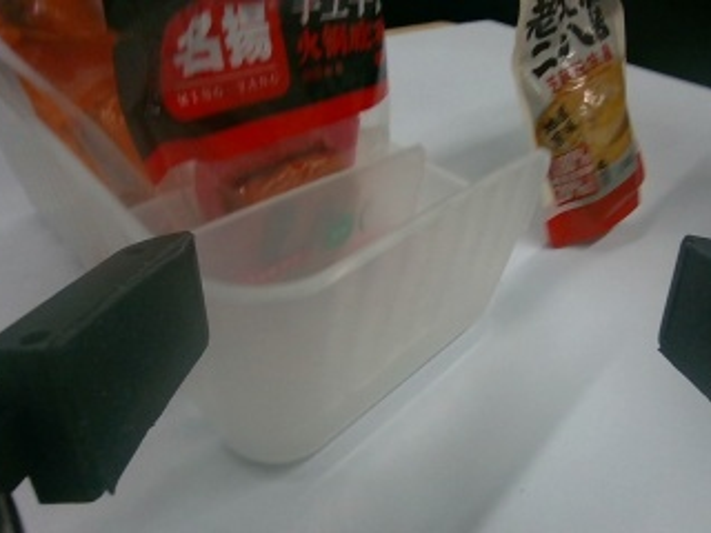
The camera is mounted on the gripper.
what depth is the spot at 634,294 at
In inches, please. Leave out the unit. 9.5
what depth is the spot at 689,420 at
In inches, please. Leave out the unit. 7.2
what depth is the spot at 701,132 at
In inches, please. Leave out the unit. 16.5
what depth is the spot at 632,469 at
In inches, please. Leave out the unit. 6.6
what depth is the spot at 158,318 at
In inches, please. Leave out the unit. 3.1
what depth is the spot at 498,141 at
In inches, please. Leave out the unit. 14.7
